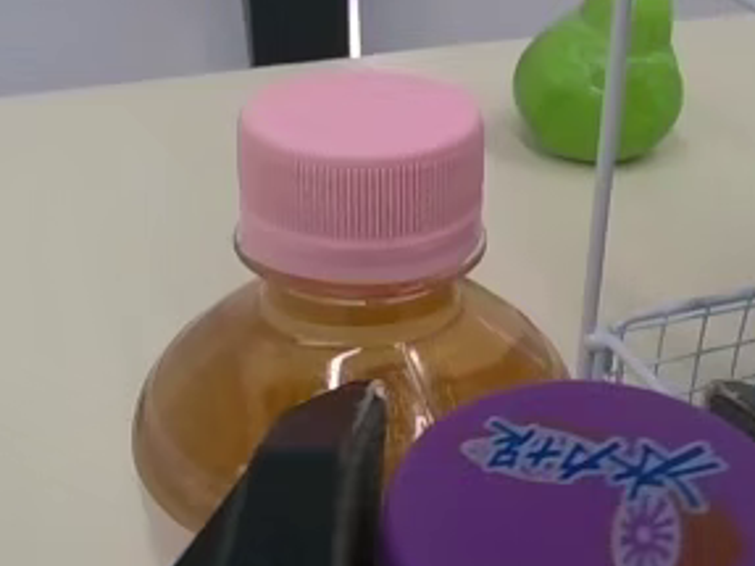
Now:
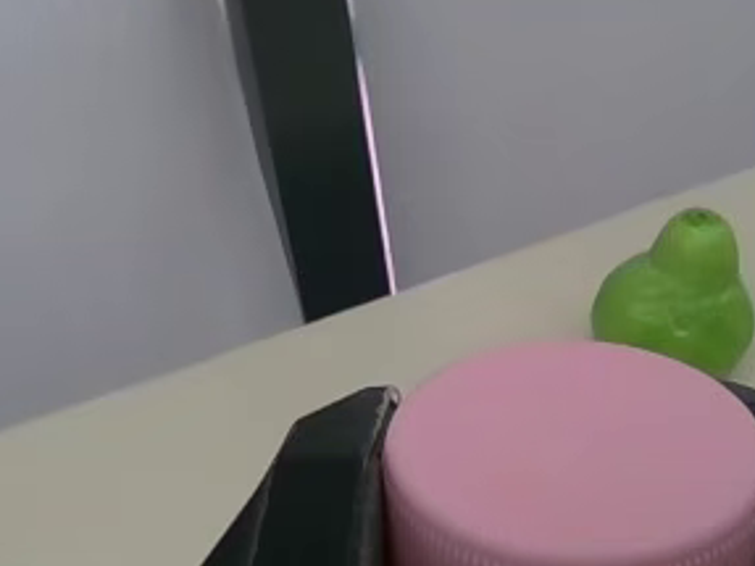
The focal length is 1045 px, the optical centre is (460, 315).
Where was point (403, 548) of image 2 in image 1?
on the gripper
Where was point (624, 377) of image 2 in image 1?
moved
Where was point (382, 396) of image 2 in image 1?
on the gripper
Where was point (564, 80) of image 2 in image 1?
out of view
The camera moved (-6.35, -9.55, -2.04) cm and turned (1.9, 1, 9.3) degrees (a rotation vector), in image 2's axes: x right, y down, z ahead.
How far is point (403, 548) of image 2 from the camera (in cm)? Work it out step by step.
Match in image 1: it moves with the camera, so can't triangulate
Depth by eye ≈ 7.8 cm
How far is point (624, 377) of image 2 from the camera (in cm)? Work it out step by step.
Match in image 1: it moved, so can't triangulate
Depth by eye ≈ 9.1 cm
